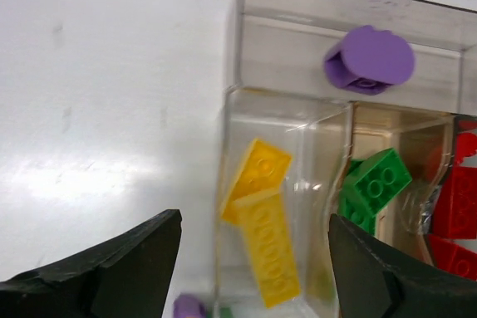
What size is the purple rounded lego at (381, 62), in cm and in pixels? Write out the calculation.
Physical span ≈ 6.6 cm
Opposite edges: (329, 51), (413, 70)
Span in pixels = √((413 − 329)² + (70 − 51)²) = 86 px
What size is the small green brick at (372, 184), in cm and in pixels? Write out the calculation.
Physical span ≈ 5.2 cm
Opposite edges: (351, 205), (400, 159)
Span in pixels = √((400 − 351)² + (205 − 159)²) = 67 px
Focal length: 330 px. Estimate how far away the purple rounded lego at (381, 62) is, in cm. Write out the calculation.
Depth = focal length × physical span / span in pixels = 330 × 6.6 / 86 = 25.3 cm
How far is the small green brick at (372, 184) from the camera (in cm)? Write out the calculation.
Depth = focal length × physical span / span in pixels = 330 × 5.2 / 67 = 25.6 cm
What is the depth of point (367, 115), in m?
0.23
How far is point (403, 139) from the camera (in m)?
0.28
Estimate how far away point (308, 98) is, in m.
0.20
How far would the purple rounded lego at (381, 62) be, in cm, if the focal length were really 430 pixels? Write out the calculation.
Depth = focal length × physical span / span in pixels = 430 × 6.6 / 86 = 33.0 cm
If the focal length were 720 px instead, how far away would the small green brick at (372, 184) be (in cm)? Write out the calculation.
Depth = focal length × physical span / span in pixels = 720 × 5.2 / 67 = 55.9 cm
